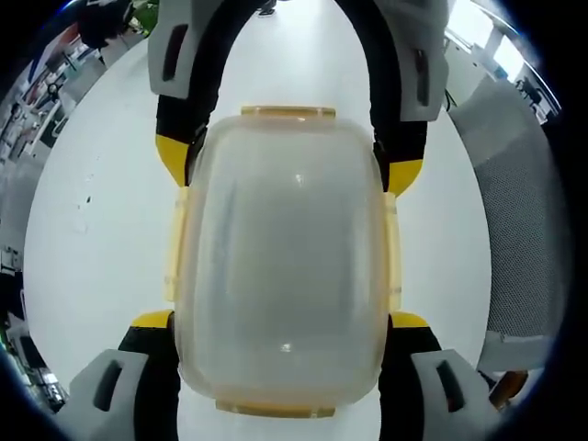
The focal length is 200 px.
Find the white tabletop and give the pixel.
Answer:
(100, 230)

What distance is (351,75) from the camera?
230mm

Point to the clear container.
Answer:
(283,257)

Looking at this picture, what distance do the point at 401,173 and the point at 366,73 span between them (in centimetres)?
27.1

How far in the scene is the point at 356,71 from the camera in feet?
0.775

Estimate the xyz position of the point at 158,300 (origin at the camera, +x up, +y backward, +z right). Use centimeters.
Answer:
(-7.6, -14.7, -12.4)

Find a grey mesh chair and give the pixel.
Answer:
(519, 220)

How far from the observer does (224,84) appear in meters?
0.224

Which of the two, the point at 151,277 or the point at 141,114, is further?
the point at 141,114

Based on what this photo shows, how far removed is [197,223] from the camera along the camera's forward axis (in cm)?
14.0

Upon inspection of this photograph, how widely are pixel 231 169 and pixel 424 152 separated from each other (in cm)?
22.7

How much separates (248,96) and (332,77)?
13.0cm

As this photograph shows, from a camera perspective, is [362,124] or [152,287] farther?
[362,124]

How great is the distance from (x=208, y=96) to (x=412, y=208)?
7.79 inches

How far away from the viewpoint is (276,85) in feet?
0.718

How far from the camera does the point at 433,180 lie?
178 mm

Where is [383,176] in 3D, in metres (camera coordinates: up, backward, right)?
(0.028, -0.107, 0.059)

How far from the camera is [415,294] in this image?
5.71 inches

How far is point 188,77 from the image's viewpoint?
59mm

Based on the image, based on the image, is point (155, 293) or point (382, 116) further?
point (155, 293)
